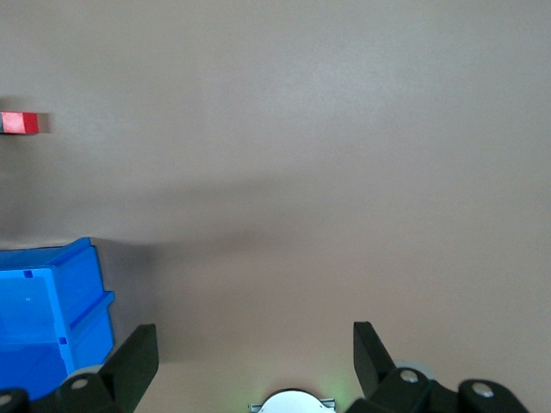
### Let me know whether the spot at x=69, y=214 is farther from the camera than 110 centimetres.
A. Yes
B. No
B. No

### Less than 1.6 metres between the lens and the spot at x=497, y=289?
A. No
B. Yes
B. Yes

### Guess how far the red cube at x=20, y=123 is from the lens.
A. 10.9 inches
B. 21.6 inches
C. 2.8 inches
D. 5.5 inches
B. 21.6 inches

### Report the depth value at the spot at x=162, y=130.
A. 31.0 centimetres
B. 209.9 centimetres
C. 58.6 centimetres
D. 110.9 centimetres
C. 58.6 centimetres

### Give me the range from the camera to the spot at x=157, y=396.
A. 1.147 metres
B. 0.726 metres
B. 0.726 metres

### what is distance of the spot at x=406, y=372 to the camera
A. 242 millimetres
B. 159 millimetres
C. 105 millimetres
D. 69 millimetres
C. 105 millimetres

